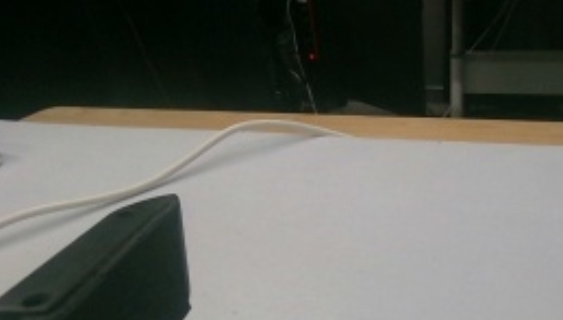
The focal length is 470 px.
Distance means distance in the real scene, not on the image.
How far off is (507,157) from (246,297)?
0.227 metres

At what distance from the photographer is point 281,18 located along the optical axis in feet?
6.157

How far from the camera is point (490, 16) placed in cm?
181.5

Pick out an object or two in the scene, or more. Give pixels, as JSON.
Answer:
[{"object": "cable", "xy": [138, 188]}]

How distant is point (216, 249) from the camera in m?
0.307

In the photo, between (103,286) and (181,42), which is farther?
(181,42)

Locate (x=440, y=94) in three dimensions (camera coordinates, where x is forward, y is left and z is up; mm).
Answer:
(1878, -652, 268)

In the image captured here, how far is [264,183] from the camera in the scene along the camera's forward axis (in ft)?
1.237

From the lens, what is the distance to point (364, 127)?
0.491 m

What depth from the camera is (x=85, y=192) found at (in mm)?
413

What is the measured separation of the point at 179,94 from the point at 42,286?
1.665 meters

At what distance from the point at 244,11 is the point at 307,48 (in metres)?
0.464

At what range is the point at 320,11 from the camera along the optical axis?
2037mm

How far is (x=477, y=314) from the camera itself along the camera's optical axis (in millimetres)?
218

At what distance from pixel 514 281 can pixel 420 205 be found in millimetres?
90

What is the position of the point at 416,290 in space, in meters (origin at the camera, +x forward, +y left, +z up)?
(0.242, -0.072, -0.070)

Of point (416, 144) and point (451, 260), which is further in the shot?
point (416, 144)

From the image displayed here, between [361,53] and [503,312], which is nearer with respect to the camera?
[503,312]
